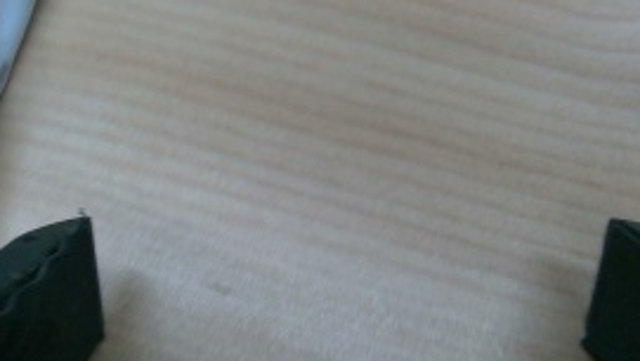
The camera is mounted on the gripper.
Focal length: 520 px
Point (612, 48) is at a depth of 5.1 in.
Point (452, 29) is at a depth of 5.1 in.
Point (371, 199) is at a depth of 4.3 in.
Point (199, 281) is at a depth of 3.9 in.
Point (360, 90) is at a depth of 4.8 in.
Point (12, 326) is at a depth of 2.3 in.
